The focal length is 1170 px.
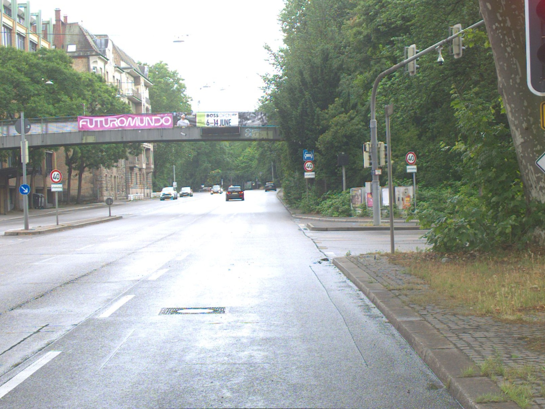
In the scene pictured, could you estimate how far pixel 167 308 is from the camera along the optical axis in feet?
49.8

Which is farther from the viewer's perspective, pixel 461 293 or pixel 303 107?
pixel 303 107

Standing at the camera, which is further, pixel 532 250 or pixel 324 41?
pixel 324 41

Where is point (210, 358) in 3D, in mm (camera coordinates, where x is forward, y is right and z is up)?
(10491, -557, -1375)

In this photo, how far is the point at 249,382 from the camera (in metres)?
9.39

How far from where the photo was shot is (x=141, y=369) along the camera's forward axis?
392 inches

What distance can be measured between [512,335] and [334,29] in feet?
202

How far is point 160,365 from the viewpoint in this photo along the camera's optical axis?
33.5ft

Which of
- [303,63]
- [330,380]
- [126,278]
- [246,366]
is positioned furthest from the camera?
[303,63]

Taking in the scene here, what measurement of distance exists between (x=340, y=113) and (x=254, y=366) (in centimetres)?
5239

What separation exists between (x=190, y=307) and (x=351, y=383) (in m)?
5.89

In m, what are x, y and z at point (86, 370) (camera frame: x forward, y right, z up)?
(9.82, -1.57, -1.39)

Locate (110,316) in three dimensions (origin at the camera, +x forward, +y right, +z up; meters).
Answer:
(14.42, -2.01, -1.37)

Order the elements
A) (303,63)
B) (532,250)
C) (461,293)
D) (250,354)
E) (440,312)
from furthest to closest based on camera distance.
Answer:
(303,63), (532,250), (461,293), (440,312), (250,354)

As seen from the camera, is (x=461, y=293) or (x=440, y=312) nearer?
(x=440, y=312)

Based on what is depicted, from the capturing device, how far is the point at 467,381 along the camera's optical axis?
872cm

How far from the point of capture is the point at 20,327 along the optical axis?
516 inches

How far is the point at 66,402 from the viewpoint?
27.6ft

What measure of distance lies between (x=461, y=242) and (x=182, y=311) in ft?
25.3

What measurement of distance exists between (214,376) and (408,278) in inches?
341

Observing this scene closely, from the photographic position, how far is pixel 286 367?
33.2ft

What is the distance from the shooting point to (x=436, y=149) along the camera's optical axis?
5683 cm

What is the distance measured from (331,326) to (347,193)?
48.8 meters
